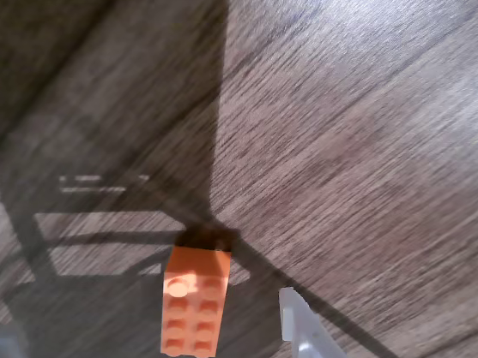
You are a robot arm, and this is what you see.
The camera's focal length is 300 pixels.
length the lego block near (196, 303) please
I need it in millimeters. approximately 35 mm
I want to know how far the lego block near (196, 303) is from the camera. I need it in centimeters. approximately 9 cm
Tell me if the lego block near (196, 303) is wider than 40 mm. nope
